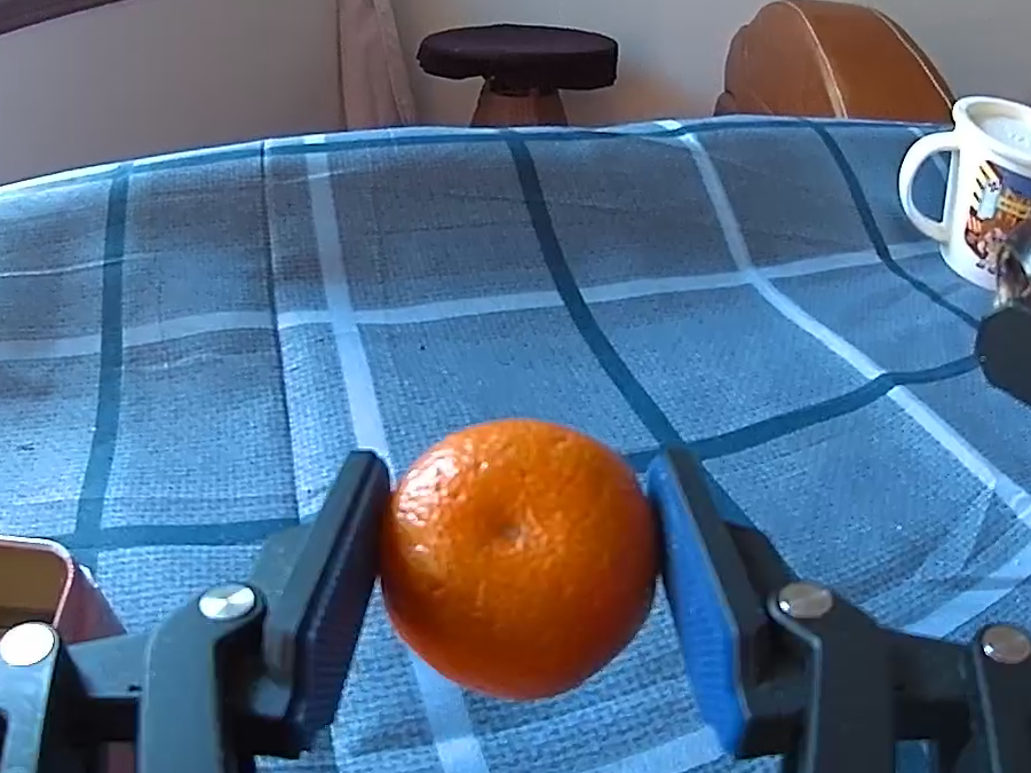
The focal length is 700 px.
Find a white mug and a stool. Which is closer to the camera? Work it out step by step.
White mug: at (1016, 165), depth: about 30.9 cm
Stool: at (526, 62), depth: about 189.7 cm
Depths: 30.9 < 189.7
Closer to the camera: white mug
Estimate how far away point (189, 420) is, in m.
0.243
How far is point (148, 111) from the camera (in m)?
1.396
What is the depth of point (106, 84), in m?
1.244
